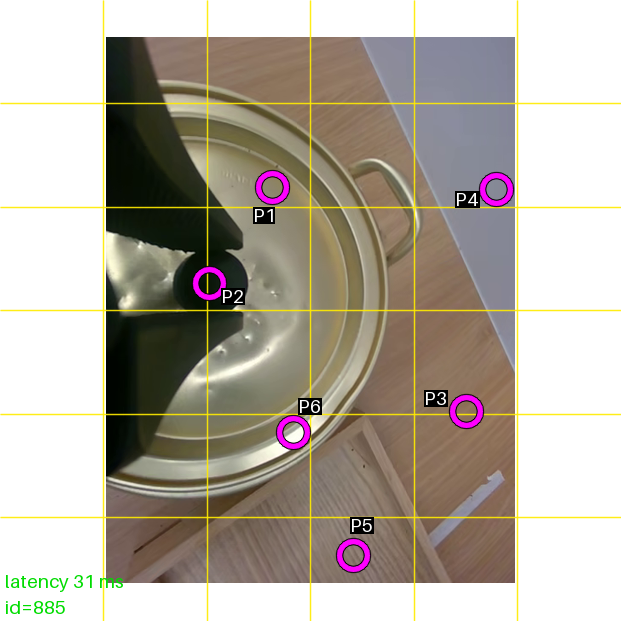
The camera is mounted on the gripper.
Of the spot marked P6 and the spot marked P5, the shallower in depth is the spot marked P6.
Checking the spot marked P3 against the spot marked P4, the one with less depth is the spot marked P4.
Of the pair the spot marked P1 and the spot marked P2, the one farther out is the spot marked P1.
